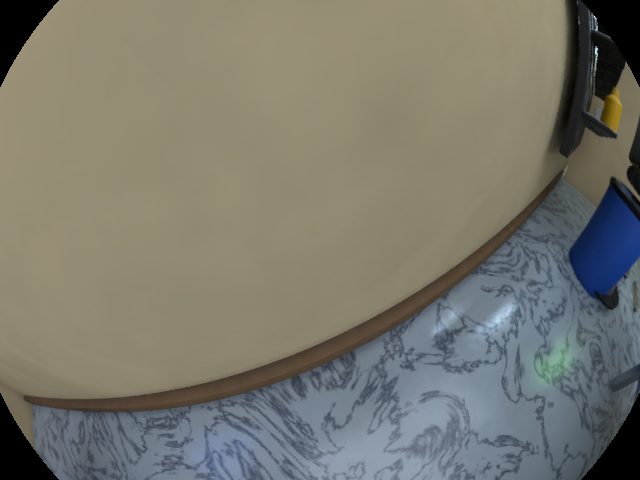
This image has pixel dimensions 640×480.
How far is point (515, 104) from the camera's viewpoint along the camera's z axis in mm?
290

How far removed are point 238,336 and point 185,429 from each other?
0.612 metres

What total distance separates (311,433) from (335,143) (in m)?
0.777

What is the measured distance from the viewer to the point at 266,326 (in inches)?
16.39

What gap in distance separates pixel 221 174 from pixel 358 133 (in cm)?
15.6

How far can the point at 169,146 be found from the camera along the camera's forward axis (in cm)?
14.7

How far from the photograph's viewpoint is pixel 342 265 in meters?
0.380

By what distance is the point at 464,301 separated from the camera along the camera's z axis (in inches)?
29.37

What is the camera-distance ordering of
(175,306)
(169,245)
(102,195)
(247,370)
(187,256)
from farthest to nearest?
(247,370)
(175,306)
(187,256)
(169,245)
(102,195)

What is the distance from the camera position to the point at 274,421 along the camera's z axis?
520mm

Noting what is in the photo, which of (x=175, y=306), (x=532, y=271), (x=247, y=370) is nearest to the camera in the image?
(x=175, y=306)

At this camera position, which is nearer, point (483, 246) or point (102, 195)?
point (102, 195)

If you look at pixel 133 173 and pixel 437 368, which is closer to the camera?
pixel 133 173

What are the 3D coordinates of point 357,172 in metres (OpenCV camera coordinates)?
(0.048, -0.086, 0.259)

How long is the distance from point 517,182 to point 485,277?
469 mm

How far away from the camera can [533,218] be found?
102.6cm

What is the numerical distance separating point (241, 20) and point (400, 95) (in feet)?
0.633

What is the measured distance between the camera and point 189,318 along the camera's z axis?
302 millimetres

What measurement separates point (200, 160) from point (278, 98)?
9.3 cm

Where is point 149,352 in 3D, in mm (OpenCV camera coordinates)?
(-374, 247, 316)

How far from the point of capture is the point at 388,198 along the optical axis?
31.6 cm

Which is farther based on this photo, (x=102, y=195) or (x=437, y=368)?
(x=437, y=368)

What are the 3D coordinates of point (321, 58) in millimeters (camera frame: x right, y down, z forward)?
(1, -170, 150)
